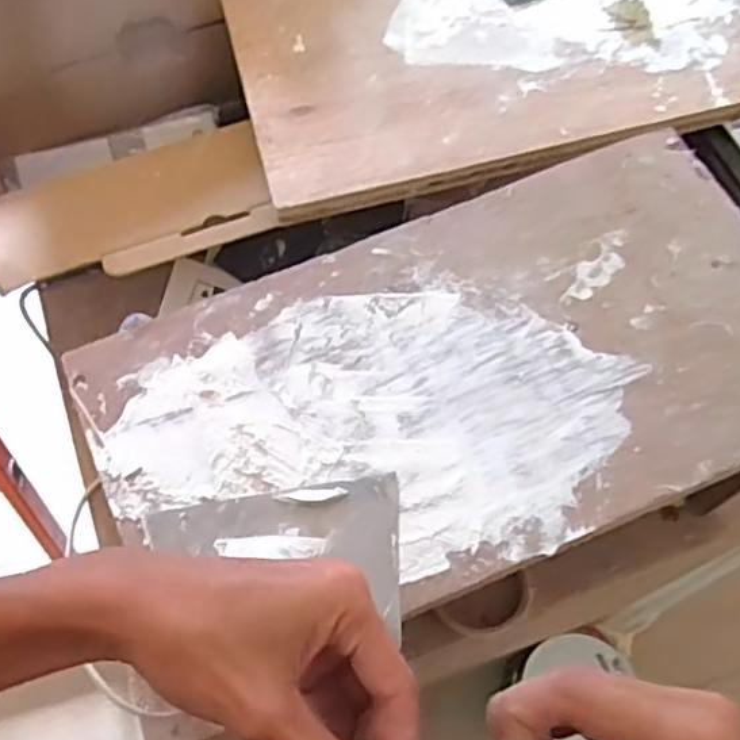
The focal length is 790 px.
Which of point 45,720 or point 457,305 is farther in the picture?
point 45,720

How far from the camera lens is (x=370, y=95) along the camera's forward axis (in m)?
0.689

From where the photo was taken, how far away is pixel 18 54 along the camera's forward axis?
76.3cm

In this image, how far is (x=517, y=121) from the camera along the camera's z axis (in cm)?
65.8

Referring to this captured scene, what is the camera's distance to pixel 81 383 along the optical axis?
1.609 ft

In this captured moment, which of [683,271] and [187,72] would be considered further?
[187,72]

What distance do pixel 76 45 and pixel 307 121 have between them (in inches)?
10.91

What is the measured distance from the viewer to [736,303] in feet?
1.728

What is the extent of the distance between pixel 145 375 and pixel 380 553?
0.184 m

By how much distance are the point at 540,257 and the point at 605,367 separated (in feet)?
0.288

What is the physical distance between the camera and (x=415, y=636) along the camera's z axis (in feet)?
2.127

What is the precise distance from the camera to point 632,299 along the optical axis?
525 millimetres

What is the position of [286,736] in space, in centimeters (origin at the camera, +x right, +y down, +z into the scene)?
(-3.0, 13.2, 27.4)

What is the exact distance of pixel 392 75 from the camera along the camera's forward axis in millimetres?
699

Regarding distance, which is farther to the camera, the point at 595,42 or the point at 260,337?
the point at 595,42

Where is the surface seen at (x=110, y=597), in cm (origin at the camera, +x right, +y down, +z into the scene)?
(-9.3, 8.2, 27.4)

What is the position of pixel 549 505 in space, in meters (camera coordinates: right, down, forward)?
(0.104, 0.079, 0.461)

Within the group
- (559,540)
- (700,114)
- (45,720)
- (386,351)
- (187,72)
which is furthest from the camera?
(45,720)

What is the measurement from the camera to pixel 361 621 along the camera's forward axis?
0.287 metres

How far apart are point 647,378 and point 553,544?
125 millimetres

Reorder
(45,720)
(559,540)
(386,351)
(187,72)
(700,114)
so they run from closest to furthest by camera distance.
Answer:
(559,540) → (386,351) → (700,114) → (187,72) → (45,720)

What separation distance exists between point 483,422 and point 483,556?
82 mm

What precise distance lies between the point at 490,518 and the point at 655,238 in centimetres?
22.9
